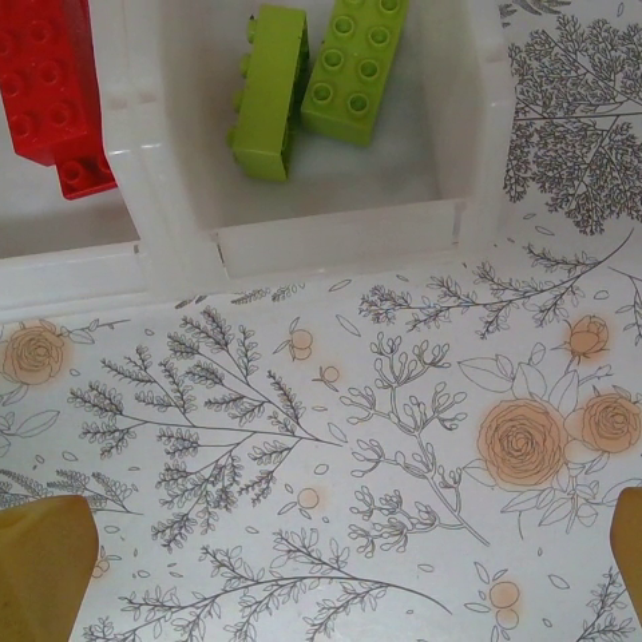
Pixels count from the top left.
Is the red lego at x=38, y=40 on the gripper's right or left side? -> left
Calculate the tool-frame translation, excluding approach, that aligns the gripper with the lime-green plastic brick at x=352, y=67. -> 2 millimetres to the right, 76 millimetres up
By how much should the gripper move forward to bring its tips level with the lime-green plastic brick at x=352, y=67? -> approx. 179 millimetres
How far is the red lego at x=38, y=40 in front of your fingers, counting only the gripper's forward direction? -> approx. 156 millimetres
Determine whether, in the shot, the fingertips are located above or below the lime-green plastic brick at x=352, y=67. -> below
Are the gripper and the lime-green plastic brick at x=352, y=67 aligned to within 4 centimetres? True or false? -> false
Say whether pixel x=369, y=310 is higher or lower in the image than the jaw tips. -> higher
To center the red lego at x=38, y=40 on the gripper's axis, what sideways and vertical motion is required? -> 119 millimetres to the left, 85 millimetres up
